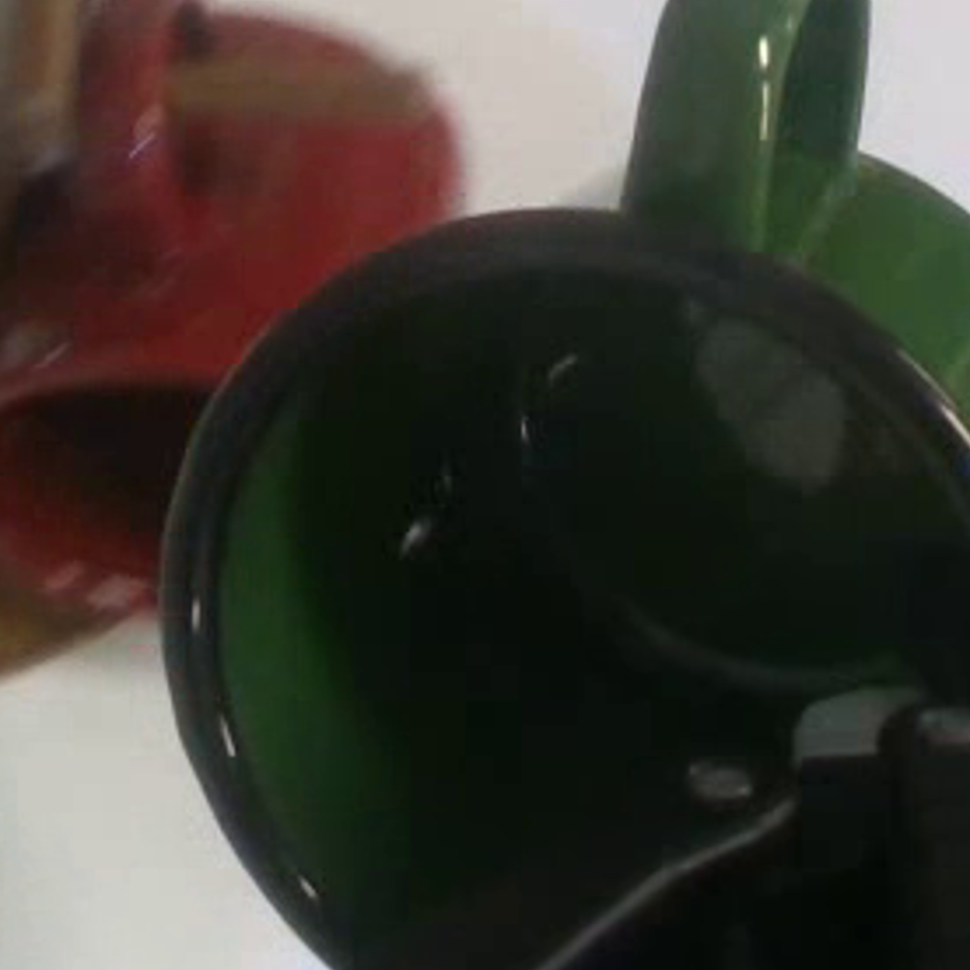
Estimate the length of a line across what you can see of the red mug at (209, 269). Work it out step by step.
Actual size ≈ 12.1 cm
Edge pixels: (75, 604), (307, 29)
Apparent size = √((307 - 75)² + (604 - 29)²) = 620 px
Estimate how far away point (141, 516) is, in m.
0.436
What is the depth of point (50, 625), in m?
0.441
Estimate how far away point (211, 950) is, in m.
0.437
